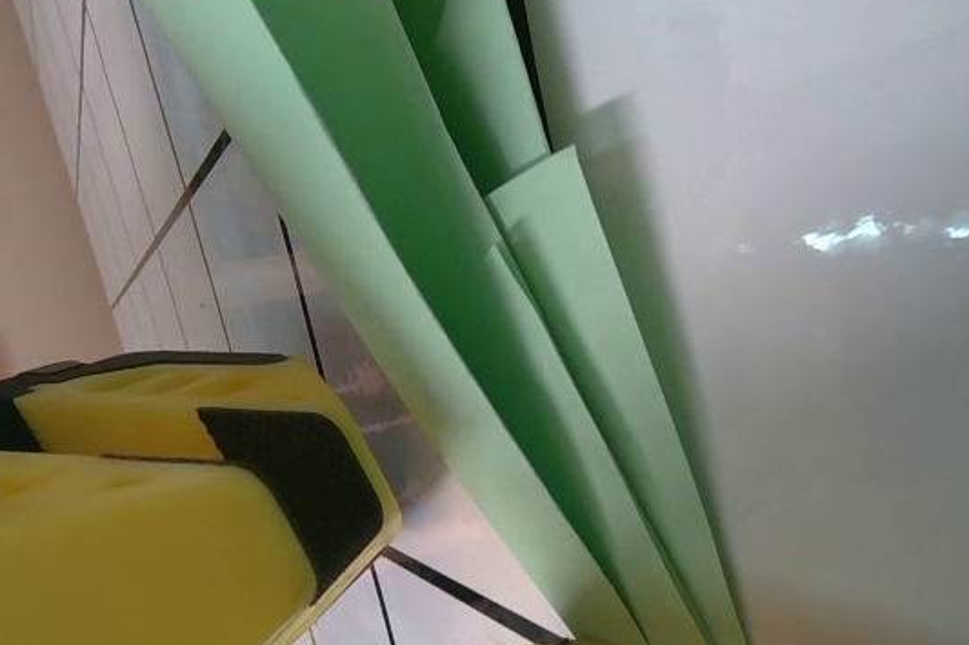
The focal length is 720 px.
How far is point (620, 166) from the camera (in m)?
0.067
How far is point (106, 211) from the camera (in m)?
0.457
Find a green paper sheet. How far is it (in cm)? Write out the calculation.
Location: (546, 217)
Edges: (529, 171), (694, 612)
Size in the image = √((694 - 529)² + (612 - 171)²) = 471 px
Real size ≈ 4.9 cm
Depth = focal length × real size / size in the image = 720 × 4.9 / 471 = 7.5 cm
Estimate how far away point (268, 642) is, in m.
0.070
